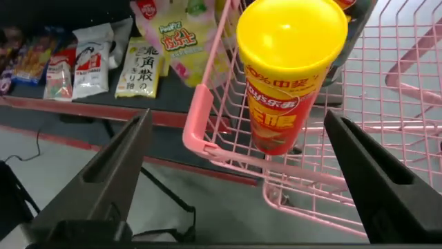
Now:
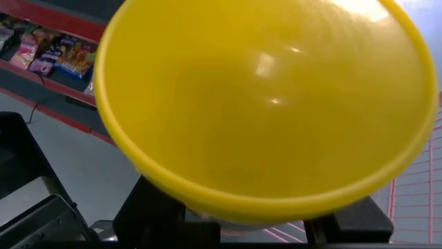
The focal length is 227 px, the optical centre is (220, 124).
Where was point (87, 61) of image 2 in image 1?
[41, 63]
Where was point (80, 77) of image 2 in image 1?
[36, 82]
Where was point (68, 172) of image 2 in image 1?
hidden
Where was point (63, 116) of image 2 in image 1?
[63, 138]
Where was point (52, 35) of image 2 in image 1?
[9, 49]
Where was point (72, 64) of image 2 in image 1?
[26, 71]
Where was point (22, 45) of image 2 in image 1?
out of view
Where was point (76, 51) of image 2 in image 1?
[29, 56]
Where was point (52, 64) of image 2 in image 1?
[10, 79]
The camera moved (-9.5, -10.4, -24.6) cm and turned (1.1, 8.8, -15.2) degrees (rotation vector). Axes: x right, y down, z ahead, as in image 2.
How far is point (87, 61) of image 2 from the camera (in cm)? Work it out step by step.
Same point in image 1: (41, 63)
Lens distortion: small
Without the rotation = (41, 63) rotated by (-1.1, -8.8, 15.2) degrees = (5, 4)
Parallax in x = 5 - 87 = -82 px
Pixels from centre = 5 - 220 = -215 px
Depth = (focal length * move right - pixels from centre * move ahead) / parallax = (227 * (-9.5) - (-215) * (-24.6)) / (-82) = (-2156.5 - 5289) / (-82) = -7445.5 / (-82) = 90.8 cm
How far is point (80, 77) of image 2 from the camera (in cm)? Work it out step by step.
Same point in image 1: (36, 82)
Lens distortion: small
Without the rotation = (36, 82) rotated by (-1.1, -8.8, 15.2) degrees = (-8, 22)
Parallax in x = -8 - 80 = -88 px
Pixels from centre = -8 - 220 = -228 px
Depth = (focal length * move right - pixels from centre * move ahead) / parallax = (227 * (-9.5) - (-228) * (-24.6)) / (-88) = (-2156.5 - 5608.8) / (-88) = -7765.3 / (-88) = 88.2 cm
